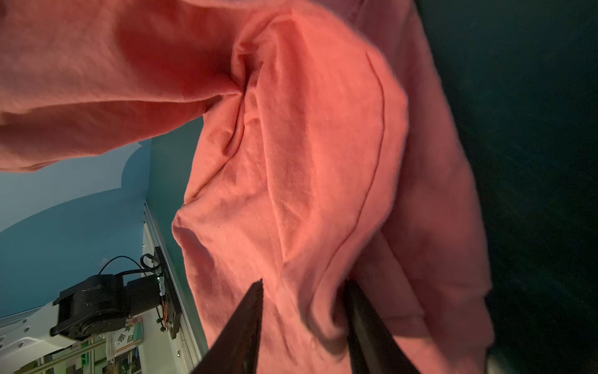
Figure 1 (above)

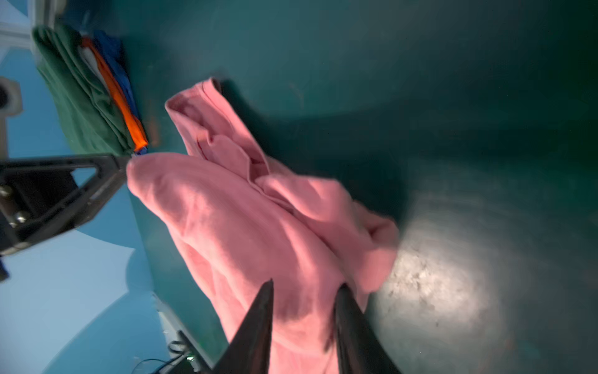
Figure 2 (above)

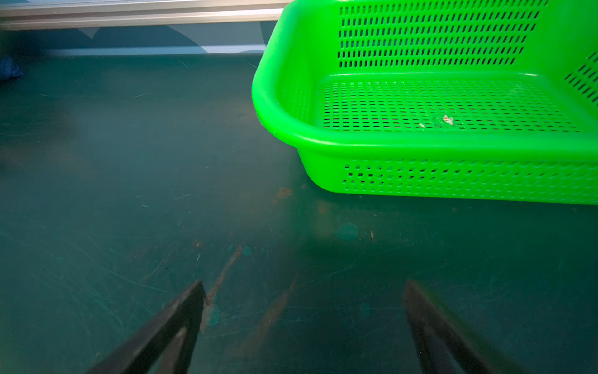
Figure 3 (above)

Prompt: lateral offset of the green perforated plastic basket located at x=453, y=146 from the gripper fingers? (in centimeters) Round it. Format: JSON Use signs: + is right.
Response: {"right_cm": 8}

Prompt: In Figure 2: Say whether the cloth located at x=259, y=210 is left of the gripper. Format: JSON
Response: {"estimate": true}

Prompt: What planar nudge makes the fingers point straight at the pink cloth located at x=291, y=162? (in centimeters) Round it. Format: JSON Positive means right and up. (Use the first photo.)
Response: {"right_cm": 0, "up_cm": 4}

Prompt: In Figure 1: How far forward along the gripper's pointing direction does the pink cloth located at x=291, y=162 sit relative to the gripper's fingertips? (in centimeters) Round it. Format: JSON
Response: {"estimate_cm": 5}

